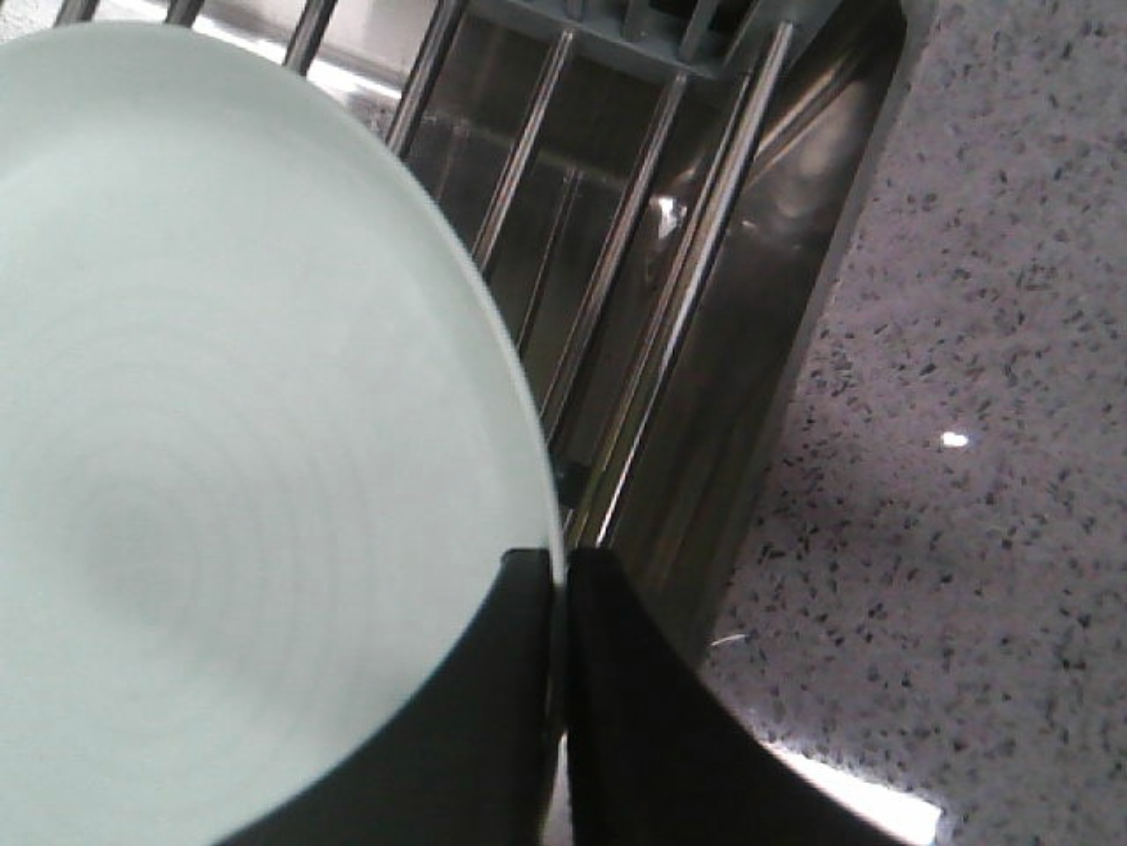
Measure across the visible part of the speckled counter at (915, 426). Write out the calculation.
Real size: about 15.5 cm
Opposite edges: (915, 62), (915, 794)
Size in pixels = 794 - 62 = 732 px
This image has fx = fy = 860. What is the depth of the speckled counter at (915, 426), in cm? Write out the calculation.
Distance from the camera = focal length * real size / size in pixels = 860 * 15.5 / 732 = 18.2 cm
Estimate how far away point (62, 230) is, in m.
0.162
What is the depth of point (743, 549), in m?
0.181
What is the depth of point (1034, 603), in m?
0.183
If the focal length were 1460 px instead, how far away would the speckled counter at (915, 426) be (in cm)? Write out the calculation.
Distance from the camera = focal length * real size / size in pixels = 1460 * 15.5 / 732 = 30.9 cm
